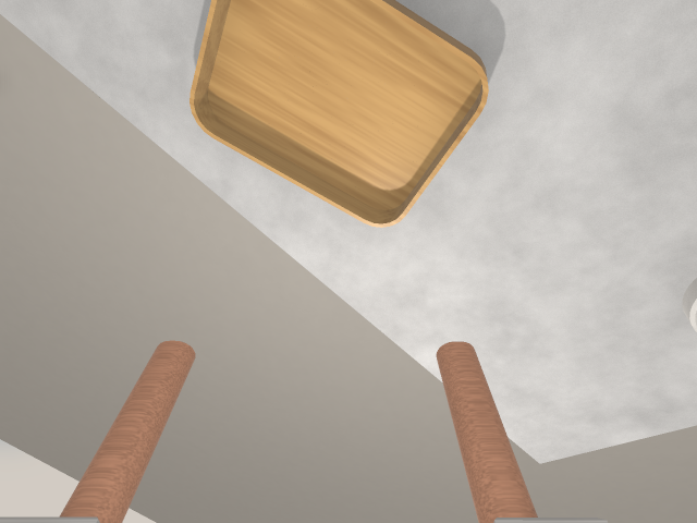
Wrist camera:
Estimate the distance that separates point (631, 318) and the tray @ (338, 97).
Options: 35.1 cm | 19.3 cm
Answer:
35.1 cm
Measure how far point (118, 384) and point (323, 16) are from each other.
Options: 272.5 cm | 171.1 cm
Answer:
272.5 cm
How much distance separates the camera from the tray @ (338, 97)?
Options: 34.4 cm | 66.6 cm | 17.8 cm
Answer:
34.4 cm
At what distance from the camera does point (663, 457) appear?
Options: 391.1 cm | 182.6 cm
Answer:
182.6 cm
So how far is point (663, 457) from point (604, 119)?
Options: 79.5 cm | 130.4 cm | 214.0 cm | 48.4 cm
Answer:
214.0 cm
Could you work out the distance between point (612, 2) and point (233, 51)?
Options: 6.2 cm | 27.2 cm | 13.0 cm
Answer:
27.2 cm
